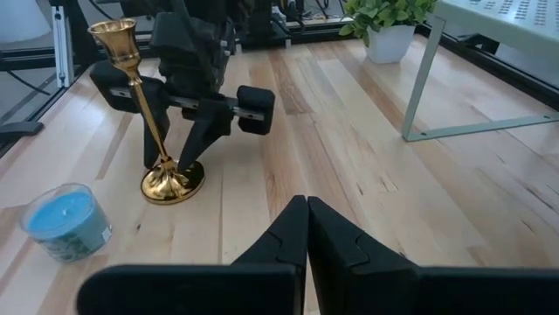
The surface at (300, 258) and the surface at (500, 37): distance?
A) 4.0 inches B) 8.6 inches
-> B
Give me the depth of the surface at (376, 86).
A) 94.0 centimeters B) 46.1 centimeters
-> B
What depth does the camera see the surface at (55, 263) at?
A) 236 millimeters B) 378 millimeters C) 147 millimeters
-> A
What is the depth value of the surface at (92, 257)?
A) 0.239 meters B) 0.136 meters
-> A
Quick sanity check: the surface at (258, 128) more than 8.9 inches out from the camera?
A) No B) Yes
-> B
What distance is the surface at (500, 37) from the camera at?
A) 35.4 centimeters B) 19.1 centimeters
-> B
